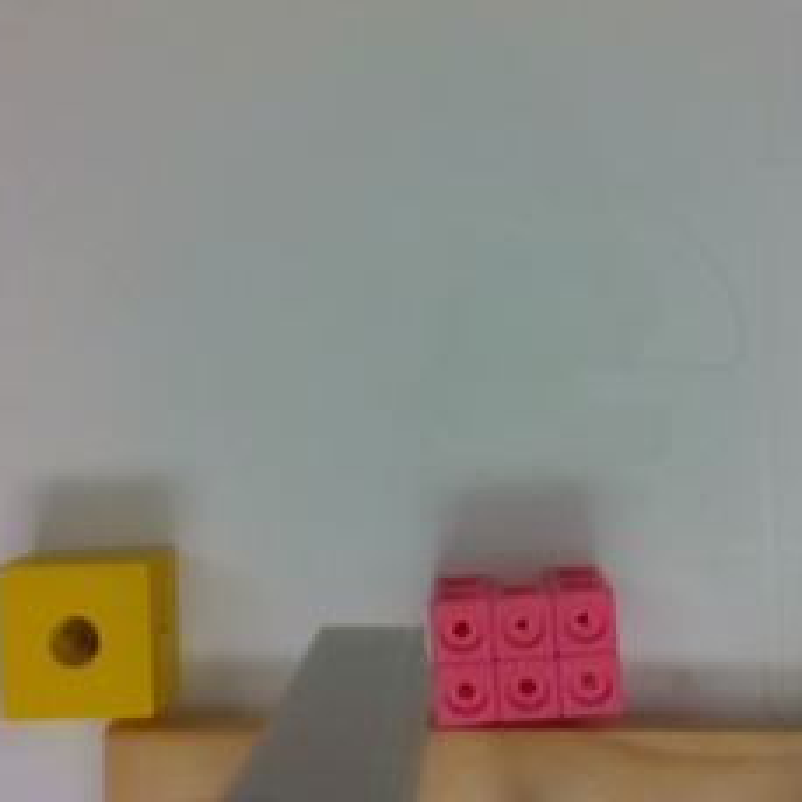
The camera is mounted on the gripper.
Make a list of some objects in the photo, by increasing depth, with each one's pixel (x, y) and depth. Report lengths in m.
- pink cube block: [583, 597]; 0.338 m
- pink cube block: [460, 607]; 0.339 m
- pink cube block: [523, 628]; 0.339 m
- pink cube block: [530, 688]; 0.341 m
- pink cube block: [590, 684]; 0.342 m
- pink cube block: [467, 695]; 0.343 m

